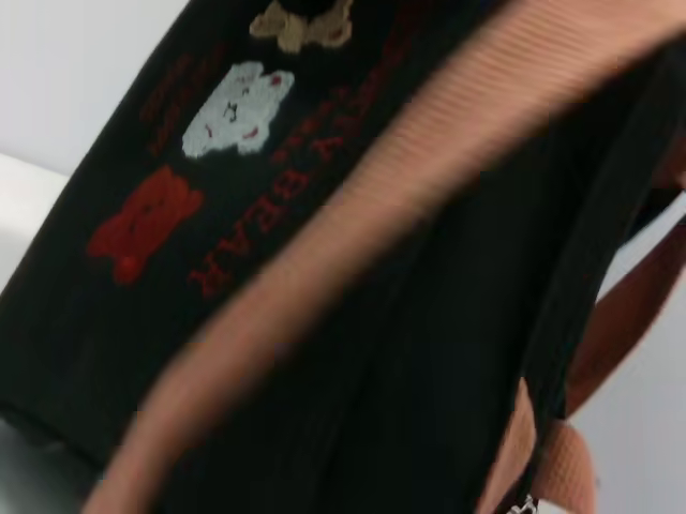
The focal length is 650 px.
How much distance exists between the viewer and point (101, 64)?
0.68 meters

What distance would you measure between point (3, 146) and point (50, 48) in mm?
112

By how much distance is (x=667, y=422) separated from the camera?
20.62 inches

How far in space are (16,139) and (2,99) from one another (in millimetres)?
42

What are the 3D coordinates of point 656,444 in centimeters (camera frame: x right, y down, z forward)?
(24.6, 15.0, 52.6)

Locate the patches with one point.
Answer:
(235, 108)

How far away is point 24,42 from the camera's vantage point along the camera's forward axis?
2.153 ft

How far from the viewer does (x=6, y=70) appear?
65.9 centimetres

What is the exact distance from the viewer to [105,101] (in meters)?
0.69

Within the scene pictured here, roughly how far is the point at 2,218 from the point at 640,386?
0.52 meters

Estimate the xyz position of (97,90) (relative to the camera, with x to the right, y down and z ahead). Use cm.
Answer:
(-26.5, -17.7, 68.7)

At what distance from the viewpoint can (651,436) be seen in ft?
1.72

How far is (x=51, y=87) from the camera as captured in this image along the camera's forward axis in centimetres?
67.7

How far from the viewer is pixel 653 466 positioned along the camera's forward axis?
0.53 metres

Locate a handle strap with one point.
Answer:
[354, 236]
